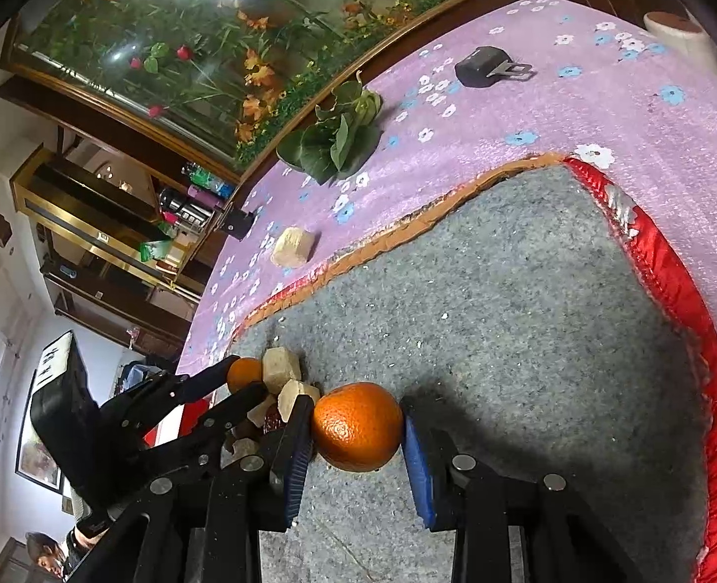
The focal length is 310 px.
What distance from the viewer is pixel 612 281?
0.089m

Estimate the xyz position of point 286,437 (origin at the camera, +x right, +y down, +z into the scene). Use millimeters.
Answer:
(-22, 44, 84)

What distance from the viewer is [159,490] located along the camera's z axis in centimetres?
5.3

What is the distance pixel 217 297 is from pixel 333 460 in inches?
20.70

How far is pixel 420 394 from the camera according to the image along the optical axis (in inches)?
5.47

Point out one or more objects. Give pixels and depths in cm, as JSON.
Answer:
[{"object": "larger orange", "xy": [357, 427], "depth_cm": 9.3}]

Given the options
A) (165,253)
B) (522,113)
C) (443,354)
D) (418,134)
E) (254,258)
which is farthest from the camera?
(165,253)

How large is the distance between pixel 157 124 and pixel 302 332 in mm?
1665

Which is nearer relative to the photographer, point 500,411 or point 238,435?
point 500,411

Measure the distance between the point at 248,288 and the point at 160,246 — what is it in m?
1.949

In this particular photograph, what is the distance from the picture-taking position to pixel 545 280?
0.115 meters

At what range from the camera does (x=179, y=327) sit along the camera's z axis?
3.549m

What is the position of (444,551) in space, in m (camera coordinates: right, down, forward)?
(0.036, 0.103, 0.087)

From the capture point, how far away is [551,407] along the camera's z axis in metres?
0.092

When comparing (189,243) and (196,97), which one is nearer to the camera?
(196,97)

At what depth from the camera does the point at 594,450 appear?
71 millimetres

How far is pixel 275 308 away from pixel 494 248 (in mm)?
209

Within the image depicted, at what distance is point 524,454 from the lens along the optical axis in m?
0.090
